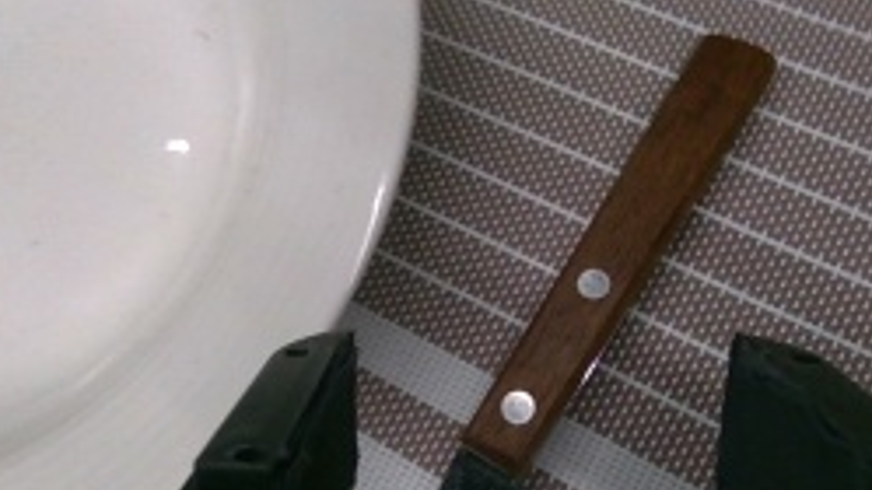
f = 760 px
### If I push the brown wooden handle from its left side, will it move away from the centre or toward the centre of the photo?
[A] toward the centre [B] away from the centre
B

### To move the brown wooden handle away from the middle of the image, do I slide it right or left?
[A] right [B] left
A

